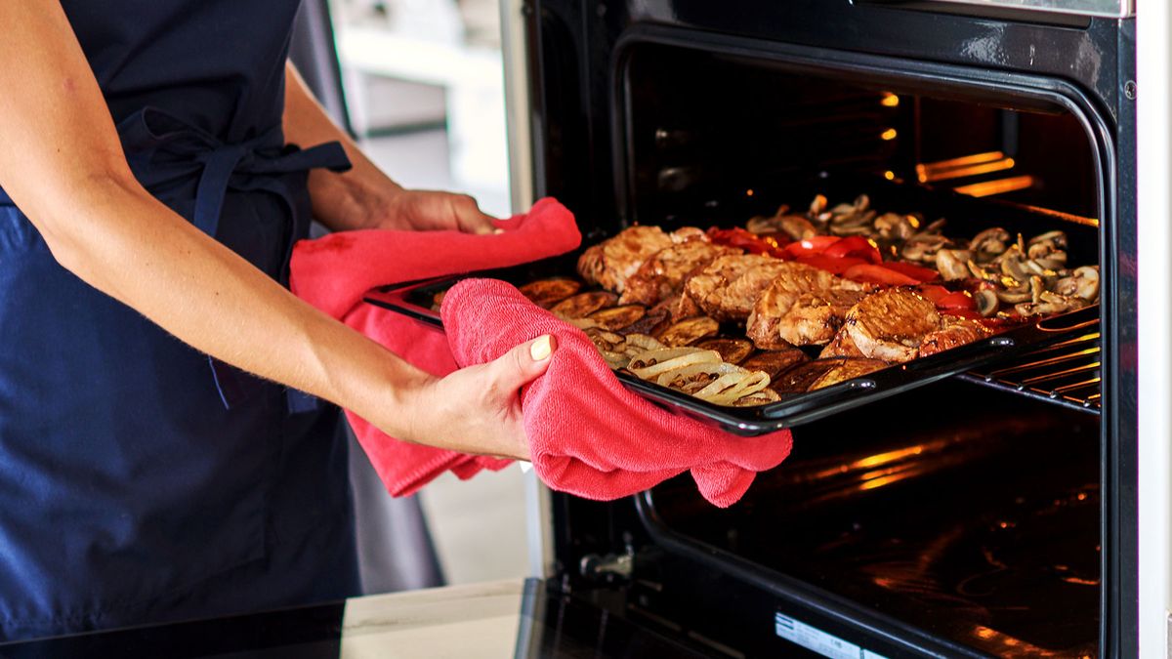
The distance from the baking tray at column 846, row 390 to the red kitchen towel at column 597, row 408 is 0.15 meters.
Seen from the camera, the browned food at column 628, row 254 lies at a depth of 1.57 meters.
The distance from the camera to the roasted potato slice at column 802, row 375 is 1.31 meters.
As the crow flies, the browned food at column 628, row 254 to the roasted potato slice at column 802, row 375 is 0.30 meters.
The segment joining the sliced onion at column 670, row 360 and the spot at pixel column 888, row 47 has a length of 0.24 meters.
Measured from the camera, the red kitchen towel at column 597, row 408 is 1.23 meters away.
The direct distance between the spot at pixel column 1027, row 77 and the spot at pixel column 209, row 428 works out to 0.70 meters.
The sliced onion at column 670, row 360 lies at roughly 1.33 meters from the camera.
